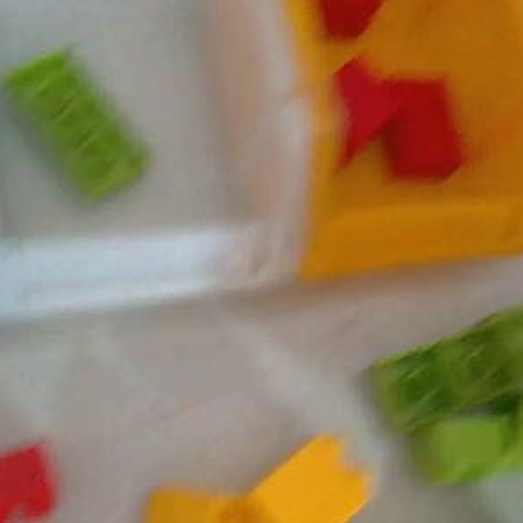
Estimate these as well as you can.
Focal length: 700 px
Length of the green brick at (52, 89) (longest side), in meters?
=> 0.07 m
would the green brick at (52, 89) be more than 0.07 m across
=> no
Please compare the green brick at (52, 89) and the orange-yellow bin and say which is nearer to the camera.
=> the green brick
